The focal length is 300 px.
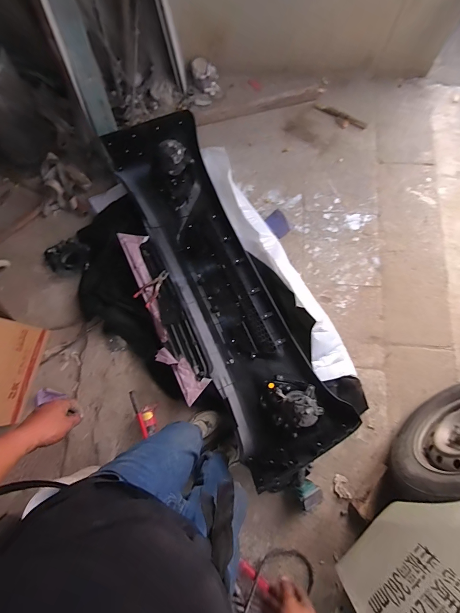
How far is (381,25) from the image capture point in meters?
1.60

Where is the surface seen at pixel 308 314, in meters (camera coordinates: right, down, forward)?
(0.357, 0.035, 1.355)

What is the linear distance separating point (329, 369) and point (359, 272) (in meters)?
0.53

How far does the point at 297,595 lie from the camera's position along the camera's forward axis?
1.930ft

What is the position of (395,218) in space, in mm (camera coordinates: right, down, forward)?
(876, -467, 1584)

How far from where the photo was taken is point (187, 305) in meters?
1.44

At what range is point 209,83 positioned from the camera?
1822 mm

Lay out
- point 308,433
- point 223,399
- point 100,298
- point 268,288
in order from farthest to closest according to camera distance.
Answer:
point 100,298
point 268,288
point 223,399
point 308,433

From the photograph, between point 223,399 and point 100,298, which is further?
point 100,298

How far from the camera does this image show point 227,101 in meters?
1.82

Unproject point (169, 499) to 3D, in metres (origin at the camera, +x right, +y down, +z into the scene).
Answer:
(-0.122, 0.390, 0.604)

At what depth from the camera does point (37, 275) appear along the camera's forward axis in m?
1.67

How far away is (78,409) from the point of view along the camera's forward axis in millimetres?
678

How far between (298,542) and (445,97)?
2.49m

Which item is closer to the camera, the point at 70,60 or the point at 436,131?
the point at 70,60

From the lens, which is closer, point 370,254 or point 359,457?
point 359,457

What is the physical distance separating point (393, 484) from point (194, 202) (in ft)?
5.01

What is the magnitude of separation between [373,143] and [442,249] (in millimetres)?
714

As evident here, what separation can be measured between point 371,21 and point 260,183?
1.03 metres

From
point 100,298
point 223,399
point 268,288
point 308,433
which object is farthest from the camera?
point 100,298

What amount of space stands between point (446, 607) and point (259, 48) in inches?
94.13

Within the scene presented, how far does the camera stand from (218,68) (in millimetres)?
1782

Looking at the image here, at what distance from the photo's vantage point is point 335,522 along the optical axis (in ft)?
4.08
